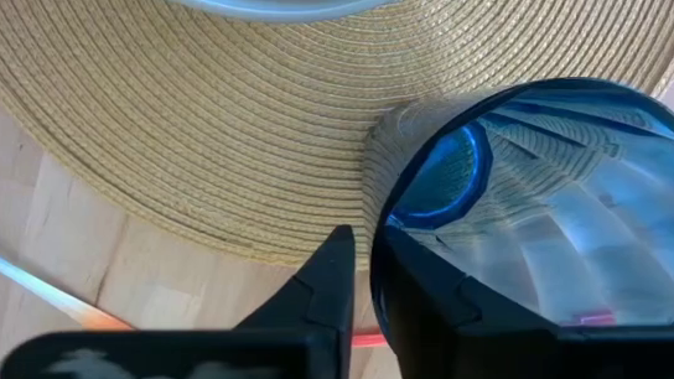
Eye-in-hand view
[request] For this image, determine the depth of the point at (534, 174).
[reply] 0.155 m.
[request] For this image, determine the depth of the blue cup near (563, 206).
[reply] 0.139 m.
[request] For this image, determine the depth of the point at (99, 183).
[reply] 0.191 m.
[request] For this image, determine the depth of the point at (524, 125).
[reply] 0.150 m.
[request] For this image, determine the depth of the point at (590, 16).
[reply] 0.201 m.
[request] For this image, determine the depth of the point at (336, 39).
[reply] 0.188 m.
